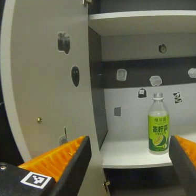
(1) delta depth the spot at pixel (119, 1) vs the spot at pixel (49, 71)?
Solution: 33.2 cm
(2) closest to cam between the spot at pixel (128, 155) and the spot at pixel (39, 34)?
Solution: the spot at pixel (39, 34)
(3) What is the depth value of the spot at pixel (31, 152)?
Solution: 15.2 cm
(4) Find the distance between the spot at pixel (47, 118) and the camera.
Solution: 19.0 cm
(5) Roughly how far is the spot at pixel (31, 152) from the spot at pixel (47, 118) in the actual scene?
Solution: 5.3 cm
